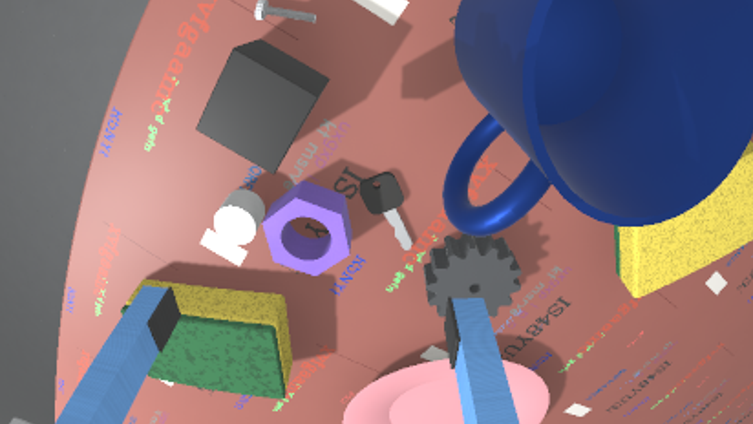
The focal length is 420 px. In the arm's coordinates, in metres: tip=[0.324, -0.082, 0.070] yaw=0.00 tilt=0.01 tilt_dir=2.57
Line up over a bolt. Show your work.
Bolt: pixel (278, 11)
Spot straight below the gripper: (327, 211)
Error right in the picture ~ -0.019 m
Error up in the picture ~ 0.088 m
Picture right, in the arm's axes = (cos(yaw), sin(yaw)) = (cos(0.00), sin(0.00)) = (1.000, 0.000)
Picture up, in the arm's axes = (-sin(yaw), cos(yaw)) = (0.000, 1.000)
Move = error right * picture right + error up * picture up = -0.019 * (1.000, 0.000) + 0.088 * (0.000, 1.000) = (-0.019, 0.088) m
Target = tip + move = (0.324, -0.082) + (-0.019, 0.088) = (0.305, 0.006) m
Length of the move = sqrt((-0.019)**2 + 0.088**2) = 0.090 m
Already lined up (within 0.02 m)? 0.090 >= 0.02, so no
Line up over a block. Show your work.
Block: pixel (260, 103)
Spot straight below the gripper: (327, 211)
Error right in the picture ~ -0.021 m
Error up in the picture ~ 0.054 m
Picture right, in the arm's axes = (cos(yaw), sin(yaw)) = (cos(0.00), sin(0.00)) = (1.000, 0.000)
Picture up, in the arm's axes = (-sin(yaw), cos(yaw)) = (0.000, 1.000)
Move = error right * picture right + error up * picture up = -0.021 * (1.000, 0.000) + 0.054 * (0.000, 1.000) = (-0.021, 0.054) m
Target = tip + move = (0.324, -0.082) + (-0.021, 0.054) = (0.303, -0.028) m
Length of the move = sqrt((-0.021)**2 + 0.054**2) = 0.058 m
Already lined up (within 0.02 m)? 0.058 >= 0.02, so no
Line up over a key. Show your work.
Key: pixel (386, 203)
Spot straight below the gripper: (327, 211)
Error right in the picture ~ 0.027 m
Error up in the picture ~ -0.005 m
Picture right, in the arm's axes = (cos(yaw), sin(yaw)) = (cos(0.00), sin(0.00)) = (1.000, 0.000)
Picture up, in the arm's axes = (-sin(yaw), cos(yaw)) = (0.000, 1.000)
Move = error right * picture right + error up * picture up = 0.027 * (1.000, 0.000) + (-0.005) * (0.000, 1.000) = (0.027, -0.005) m
Target = tip + move = (0.324, -0.082) + (0.027, -0.005) = (0.351, -0.087) m
Length of the move = sqrt(0.027**2 + (-0.005)**2) = 0.027 m
Already lined up (within 0.02 m)? 0.027 >= 0.02, so no
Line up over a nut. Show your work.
Nut: pixel (302, 245)
Spot straight below the gripper: (327, 211)
Error right in the picture ~ -0.016 m
Error up in the picture ~ -0.027 m
Picture right, in the arm's axes = (cos(yaw), sin(yaw)) = (cos(0.00), sin(0.00)) = (1.000, 0.000)
Picture up, in the arm's axes = (-sin(yaw), cos(yaw)) = (0.000, 1.000)
Move = error right * picture right + error up * picture up = -0.016 * (1.000, 0.000) + (-0.027) * (0.000, 1.000) = (-0.016, -0.027) m
Target = tip + move = (0.324, -0.082) + (-0.016, -0.027) = (0.308, -0.109) m
Length of the move = sqrt((-0.016)**2 + (-0.027)**2) = 0.031 m
Already lined up (within 0.02 m)? 0.031 >= 0.02, so no
